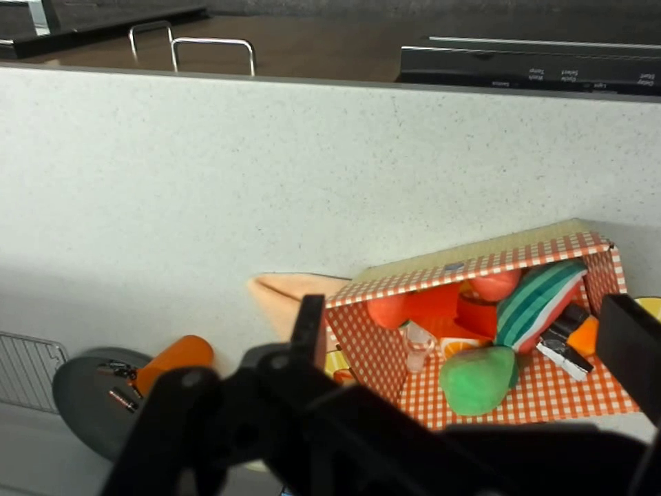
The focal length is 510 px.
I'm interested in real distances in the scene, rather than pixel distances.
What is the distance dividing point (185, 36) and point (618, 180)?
0.786 metres

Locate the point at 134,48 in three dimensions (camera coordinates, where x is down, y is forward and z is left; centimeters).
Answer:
(-30.1, 78.1, 29.4)

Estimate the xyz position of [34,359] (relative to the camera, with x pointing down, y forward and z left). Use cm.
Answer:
(17.8, 83.7, 47.2)

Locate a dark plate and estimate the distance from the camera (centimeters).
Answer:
(96,403), 82.3 centimeters

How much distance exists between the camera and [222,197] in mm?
585

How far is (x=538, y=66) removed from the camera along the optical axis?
0.478 meters

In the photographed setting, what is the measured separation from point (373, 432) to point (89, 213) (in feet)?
2.135

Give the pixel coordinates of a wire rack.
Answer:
(4, 365)

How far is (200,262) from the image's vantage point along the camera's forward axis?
640 mm

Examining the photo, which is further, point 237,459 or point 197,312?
point 197,312

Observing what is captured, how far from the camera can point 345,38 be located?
87.0cm

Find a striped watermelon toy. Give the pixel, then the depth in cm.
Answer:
[537,302], 46.6 cm

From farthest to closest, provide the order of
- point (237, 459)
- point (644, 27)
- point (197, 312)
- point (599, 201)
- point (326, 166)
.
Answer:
1. point (644, 27)
2. point (197, 312)
3. point (326, 166)
4. point (599, 201)
5. point (237, 459)

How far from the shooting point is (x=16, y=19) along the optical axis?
0.902 metres

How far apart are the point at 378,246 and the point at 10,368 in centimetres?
68.6

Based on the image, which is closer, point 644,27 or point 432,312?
point 432,312

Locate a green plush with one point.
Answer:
(478, 381)

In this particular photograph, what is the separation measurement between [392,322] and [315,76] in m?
0.291

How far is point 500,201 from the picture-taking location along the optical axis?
0.490 metres

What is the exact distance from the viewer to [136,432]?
95 millimetres

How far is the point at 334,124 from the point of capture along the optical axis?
498 mm
